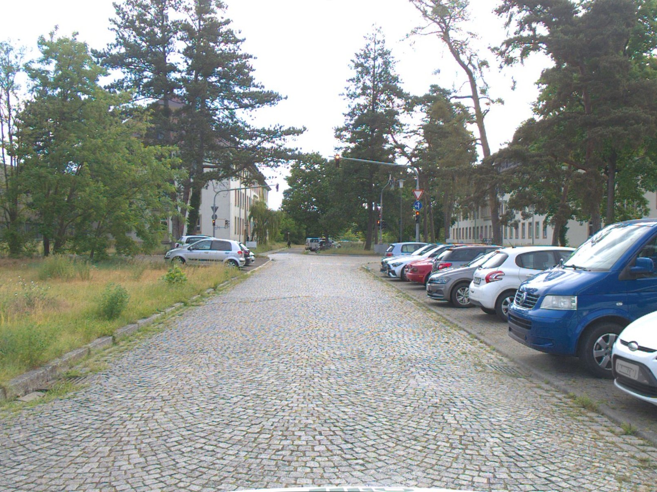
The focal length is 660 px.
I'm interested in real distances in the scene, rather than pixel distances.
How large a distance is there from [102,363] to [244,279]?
1789cm

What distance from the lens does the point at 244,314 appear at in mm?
13645

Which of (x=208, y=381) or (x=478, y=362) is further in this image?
(x=478, y=362)

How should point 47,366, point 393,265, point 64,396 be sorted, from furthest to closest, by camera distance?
1. point 393,265
2. point 47,366
3. point 64,396

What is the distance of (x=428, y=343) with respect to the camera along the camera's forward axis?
10151 millimetres

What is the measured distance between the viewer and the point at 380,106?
7573 cm

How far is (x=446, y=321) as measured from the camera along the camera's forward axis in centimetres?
1360

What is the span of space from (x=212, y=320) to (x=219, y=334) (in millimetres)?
1879

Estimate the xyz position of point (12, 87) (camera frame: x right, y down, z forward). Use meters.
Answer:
(-14.51, -6.94, 30.37)

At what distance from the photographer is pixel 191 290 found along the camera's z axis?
700 inches

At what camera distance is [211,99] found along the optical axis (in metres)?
46.4

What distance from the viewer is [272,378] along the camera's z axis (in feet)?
24.2

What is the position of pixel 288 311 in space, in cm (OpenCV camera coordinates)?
(-84, 132, 1397)

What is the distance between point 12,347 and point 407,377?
491 cm

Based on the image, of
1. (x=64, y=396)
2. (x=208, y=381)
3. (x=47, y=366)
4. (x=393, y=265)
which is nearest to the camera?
(x=64, y=396)

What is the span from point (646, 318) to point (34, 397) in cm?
649

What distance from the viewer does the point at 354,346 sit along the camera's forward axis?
959 centimetres

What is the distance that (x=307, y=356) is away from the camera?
8.77 metres

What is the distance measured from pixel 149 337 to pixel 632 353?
740 centimetres

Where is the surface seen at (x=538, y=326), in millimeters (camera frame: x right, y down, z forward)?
(2697, 994, 8526)

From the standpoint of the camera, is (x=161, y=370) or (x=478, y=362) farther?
(x=478, y=362)

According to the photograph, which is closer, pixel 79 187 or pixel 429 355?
pixel 429 355

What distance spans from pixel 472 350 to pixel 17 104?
27.2 metres
